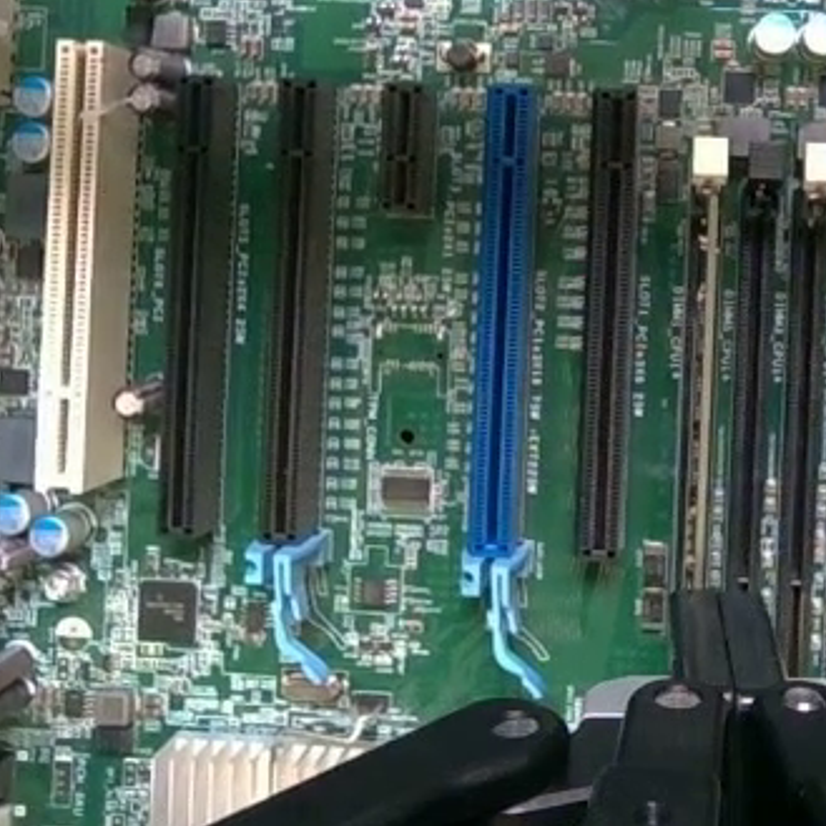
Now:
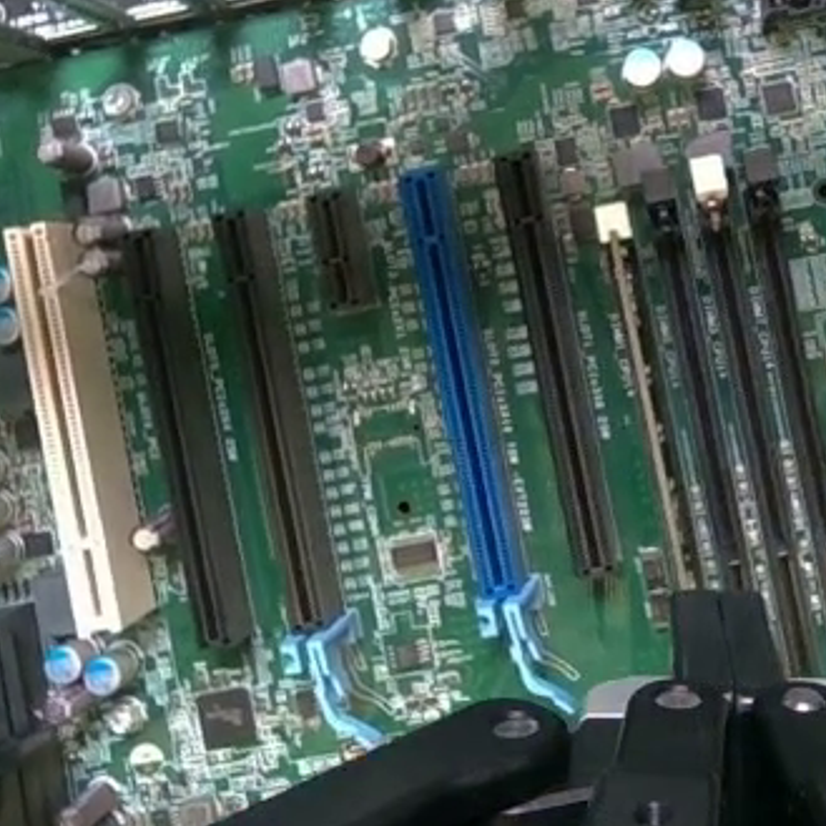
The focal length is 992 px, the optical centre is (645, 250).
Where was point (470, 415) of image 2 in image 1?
[504, 355]
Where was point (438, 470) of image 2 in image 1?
[452, 406]
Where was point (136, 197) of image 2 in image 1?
[204, 41]
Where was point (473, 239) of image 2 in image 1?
[548, 173]
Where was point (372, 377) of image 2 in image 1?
[407, 292]
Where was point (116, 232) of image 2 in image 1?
[175, 72]
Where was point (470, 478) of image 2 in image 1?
[488, 422]
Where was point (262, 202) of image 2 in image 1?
[335, 78]
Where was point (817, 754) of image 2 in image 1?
on the gripper
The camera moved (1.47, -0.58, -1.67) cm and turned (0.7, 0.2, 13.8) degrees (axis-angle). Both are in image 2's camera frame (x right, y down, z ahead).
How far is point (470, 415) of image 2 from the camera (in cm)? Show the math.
Match in image 1: (504, 355)
Lens distortion: small
With the camera's turn undone = (504, 355) rotated by (-0.7, -0.2, -13.8) degrees = (531, 398)
Shift in x = 531 - 470 = 61 px
Pixels from centre = 531 - 645 = -114 px
Depth = (focal length * move right - pixels from centre * move ahead) / shift = (992 * 1.47 - (-114) * (-1.67)) / 61 = (1458.24 - 190.38) / 61 = 1267.86 / 61 = 20.8 cm
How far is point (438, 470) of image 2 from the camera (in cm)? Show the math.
Match in image 1: (452, 406)
Lens distortion: small
With the camera's turn undone = (452, 406) rotated by (-0.7, -0.2, -13.8) degrees = (492, 461)
Shift in x = 492 - 438 = 54 px
Pixels from centre = 492 - 645 = -153 px
Depth = (focal length * move right - pixels from centre * move ahead) / shift = (992 * 1.47 - (-153) * (-1.67)) / 54 = (1458.24 - 255.51) / 54 = 1202.73 / 54 = 22.3 cm
